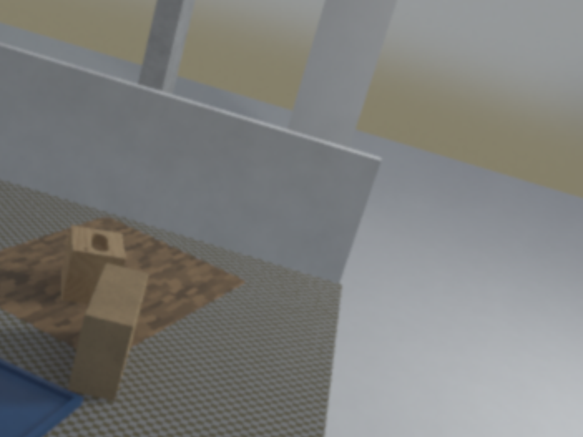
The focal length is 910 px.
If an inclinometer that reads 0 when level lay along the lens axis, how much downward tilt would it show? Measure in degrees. 19°.
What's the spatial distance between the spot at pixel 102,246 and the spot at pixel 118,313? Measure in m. 0.27 m.
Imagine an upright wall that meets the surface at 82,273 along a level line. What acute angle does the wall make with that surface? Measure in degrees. 0°.
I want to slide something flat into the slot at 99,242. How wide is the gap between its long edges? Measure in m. 0.02 m.
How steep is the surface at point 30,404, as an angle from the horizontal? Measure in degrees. 0°.
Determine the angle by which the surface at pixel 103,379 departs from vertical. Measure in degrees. 0°.
